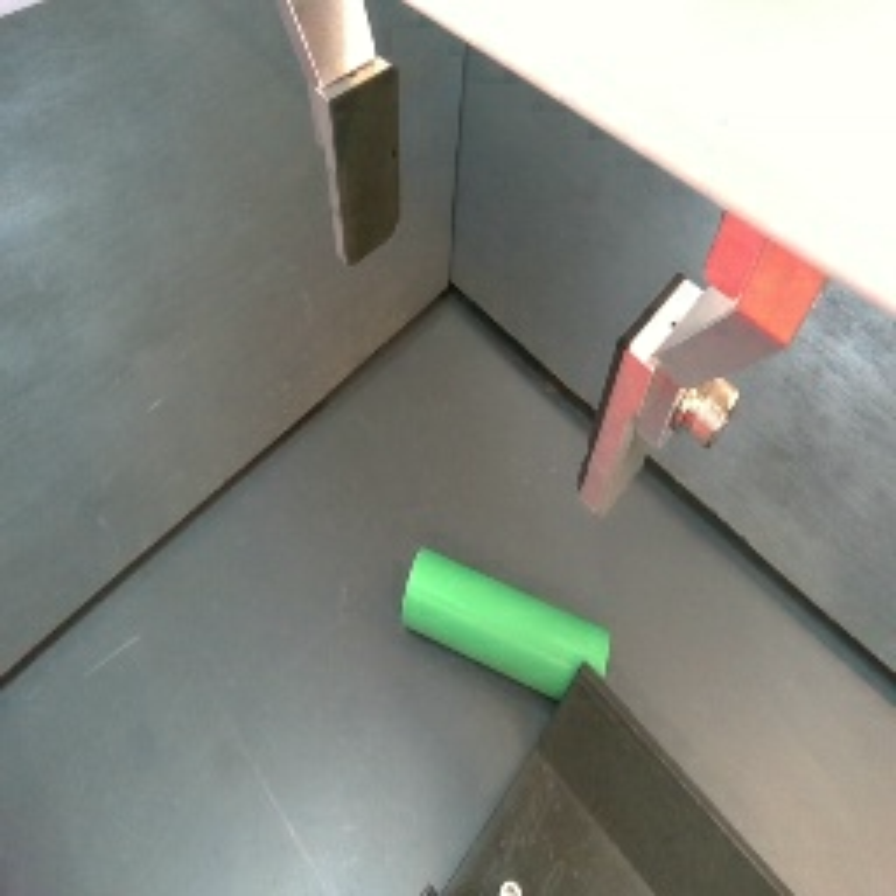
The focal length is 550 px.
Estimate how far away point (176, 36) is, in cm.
30.4
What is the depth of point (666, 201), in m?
0.33
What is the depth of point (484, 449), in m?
0.35
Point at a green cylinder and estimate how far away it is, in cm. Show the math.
Position in the image: (488, 621)
Edge pixels: (408, 583), (604, 675)
Size in pixels = √((604 − 408)² + (675 − 583)²) = 217 px
Real size ≈ 9.9 cm
Depth = focal length × real size ÷ size in pixels = 550 × 9.9 ÷ 217 = 25.1 cm
